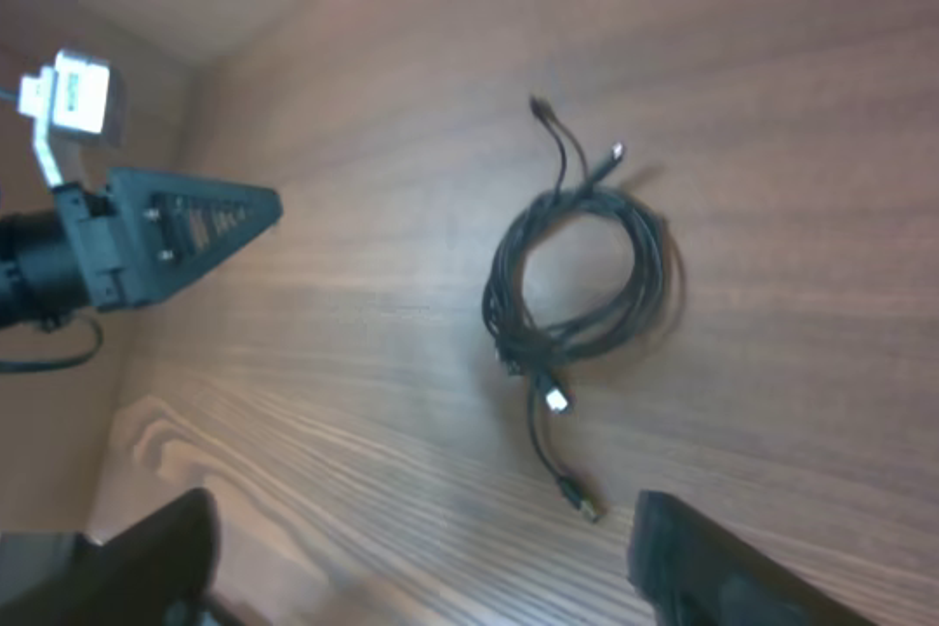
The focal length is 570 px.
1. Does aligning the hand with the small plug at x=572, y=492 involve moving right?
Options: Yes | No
Yes
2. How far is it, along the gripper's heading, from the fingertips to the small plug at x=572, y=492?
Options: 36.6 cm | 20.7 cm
20.7 cm
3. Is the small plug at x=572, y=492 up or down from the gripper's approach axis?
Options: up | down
down
